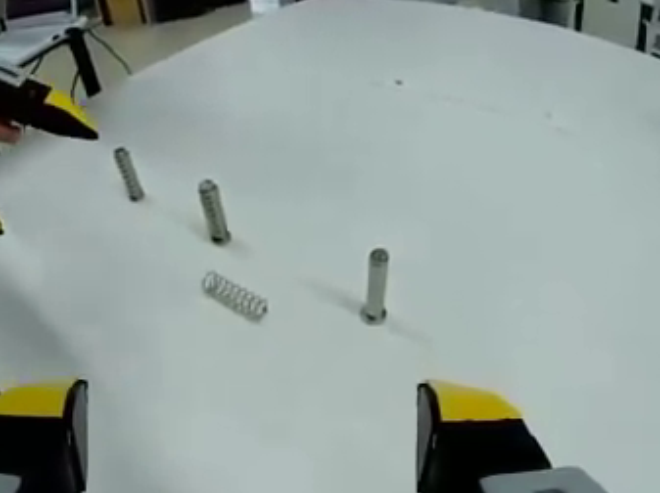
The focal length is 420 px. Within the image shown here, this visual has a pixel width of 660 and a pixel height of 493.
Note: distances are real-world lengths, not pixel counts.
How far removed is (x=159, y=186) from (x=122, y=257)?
4.04 inches

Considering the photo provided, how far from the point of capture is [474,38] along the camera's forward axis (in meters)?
0.715

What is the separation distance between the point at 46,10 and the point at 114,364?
622 millimetres

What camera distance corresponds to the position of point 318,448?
21.2cm

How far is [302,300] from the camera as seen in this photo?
28.9 cm

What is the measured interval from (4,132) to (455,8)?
1.043 metres

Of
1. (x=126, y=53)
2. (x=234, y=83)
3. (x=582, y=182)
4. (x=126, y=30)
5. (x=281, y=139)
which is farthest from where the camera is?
(x=126, y=30)

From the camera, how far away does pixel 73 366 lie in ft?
0.793

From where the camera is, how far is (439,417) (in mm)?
80

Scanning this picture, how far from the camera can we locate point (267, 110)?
1.659 feet

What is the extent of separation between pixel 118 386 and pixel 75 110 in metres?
0.191

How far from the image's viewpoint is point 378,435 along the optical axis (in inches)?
8.56

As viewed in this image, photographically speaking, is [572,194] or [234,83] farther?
[234,83]

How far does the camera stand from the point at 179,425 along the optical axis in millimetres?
219

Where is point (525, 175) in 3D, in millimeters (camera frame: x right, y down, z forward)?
(202, -66, 384)

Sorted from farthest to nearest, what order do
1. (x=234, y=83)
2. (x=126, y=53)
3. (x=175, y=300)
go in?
(x=126, y=53) → (x=234, y=83) → (x=175, y=300)

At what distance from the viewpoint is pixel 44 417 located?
0.062 metres

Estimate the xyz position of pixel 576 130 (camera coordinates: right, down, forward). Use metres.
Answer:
(0.324, -0.135, 0.449)

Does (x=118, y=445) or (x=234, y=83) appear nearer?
(x=118, y=445)

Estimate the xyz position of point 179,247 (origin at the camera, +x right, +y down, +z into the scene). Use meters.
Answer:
(-0.125, 0.002, 0.330)

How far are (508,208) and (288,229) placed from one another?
0.197m

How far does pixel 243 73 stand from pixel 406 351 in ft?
1.742

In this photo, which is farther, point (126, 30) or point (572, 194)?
point (126, 30)
